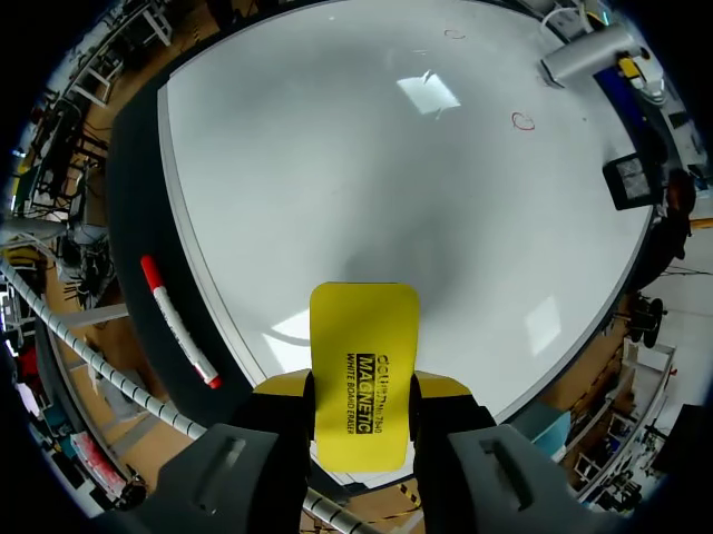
(1) distance camera point column 287, row 344
Answer in a sentence.
Solution: The scene depth at point column 287, row 344 is 16.8 cm.
(2) What depth would a depth sensor at the camera report for point column 546, row 306? Answer in a sentence.
Solution: The camera is separated from point column 546, row 306 by 18.0 cm.
(3) Distance of point column 173, row 365 from the lens? Answer in a sentence.
Solution: The photo places point column 173, row 365 at a depth of 17.0 cm.
(4) Could you check if point column 564, row 261 is closer to the camera than 7 cm? Write 1 for yes and 0 for no.
Solution: 0
(5) depth from camera for point column 556, row 282
Answer in a sentence.
Solution: Seen from the camera, point column 556, row 282 lies at a depth of 18.0 cm.
(6) Find the distance between point column 479, row 99 and the camera. Answer in a sentence.
Solution: Point column 479, row 99 is at a depth of 17.2 cm.
(7) Report the depth value at point column 261, row 255. Answer in a sentence.
Solution: The distance from the camera to point column 261, row 255 is 16.6 cm.
